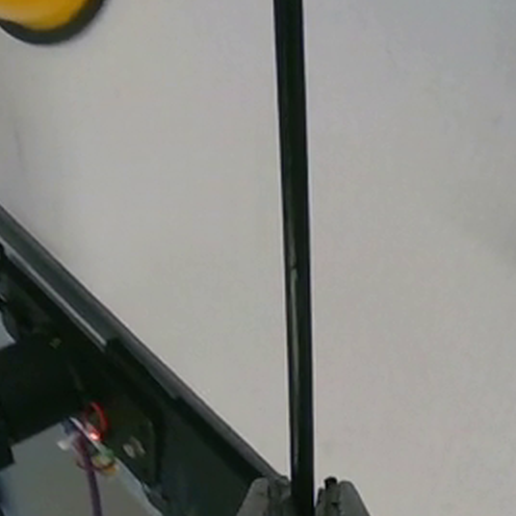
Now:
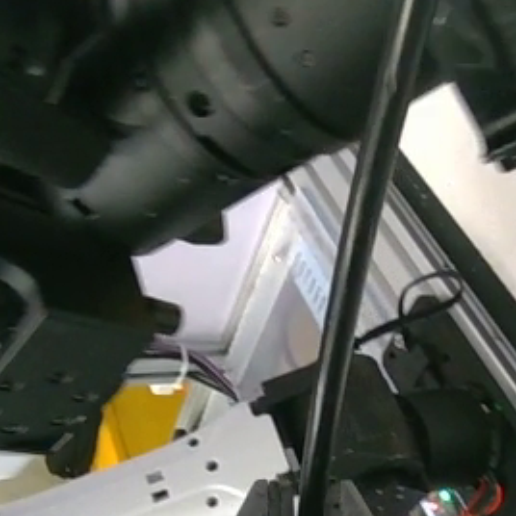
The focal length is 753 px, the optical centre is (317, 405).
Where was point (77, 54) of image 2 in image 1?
moved
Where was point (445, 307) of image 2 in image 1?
[9, 263]
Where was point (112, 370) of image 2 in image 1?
moved
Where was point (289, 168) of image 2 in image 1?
moved
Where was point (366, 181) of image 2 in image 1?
moved
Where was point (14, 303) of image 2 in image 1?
moved
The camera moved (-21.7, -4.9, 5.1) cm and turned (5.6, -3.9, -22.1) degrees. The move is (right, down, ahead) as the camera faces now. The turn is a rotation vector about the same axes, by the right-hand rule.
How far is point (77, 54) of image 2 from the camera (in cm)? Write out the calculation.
Same point in image 1: it moved, so can't triangulate
Depth by eye ~ 16.2 cm
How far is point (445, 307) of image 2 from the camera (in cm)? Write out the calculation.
Same point in image 1: (9, 263)
Lens distortion: small
With the camera's turn undone = (9, 263) rotated by (-5.6, 3.9, 22.1) degrees = (130, 248)
Shift in x = 130 - 445 = -315 px
Pixels from centre = 130 - 317 = -187 px
Depth = (focal length * move right - pixels from centre * move ahead) / shift = (753 * (-21.7) - (-187) * 5.1) / (-315) = (-16340.1 - (-953.7)) / (-315) = -15386.4 / (-315) = 48.8 cm
